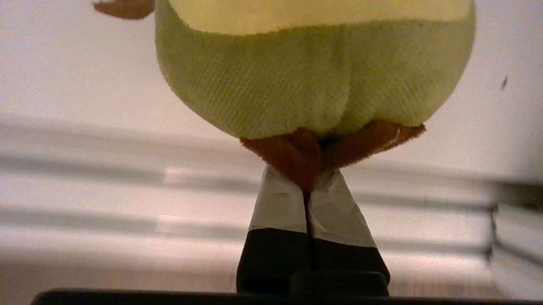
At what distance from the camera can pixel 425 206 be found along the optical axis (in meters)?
0.258

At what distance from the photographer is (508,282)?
0.252 meters

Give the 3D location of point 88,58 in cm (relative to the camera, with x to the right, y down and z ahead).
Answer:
(-13.9, -7.3, 20.3)

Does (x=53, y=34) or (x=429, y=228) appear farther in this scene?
(x=429, y=228)

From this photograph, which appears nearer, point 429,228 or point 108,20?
point 108,20

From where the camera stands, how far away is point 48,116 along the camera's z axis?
0.665 feet

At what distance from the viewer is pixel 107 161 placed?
214mm

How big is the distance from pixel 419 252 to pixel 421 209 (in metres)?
0.043

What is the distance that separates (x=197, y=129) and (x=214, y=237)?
93mm

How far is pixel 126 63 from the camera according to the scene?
20.7 cm

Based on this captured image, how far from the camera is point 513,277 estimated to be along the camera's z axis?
245 millimetres

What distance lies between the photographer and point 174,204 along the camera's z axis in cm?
22.6

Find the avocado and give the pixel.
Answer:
(314, 76)

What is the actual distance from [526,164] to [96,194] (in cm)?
39.3

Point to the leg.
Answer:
(292, 155)

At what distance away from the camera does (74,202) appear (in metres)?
0.214

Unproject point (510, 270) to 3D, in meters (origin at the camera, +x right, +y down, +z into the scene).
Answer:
(0.217, 0.106, 0.247)

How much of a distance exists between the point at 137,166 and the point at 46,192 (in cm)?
7.1
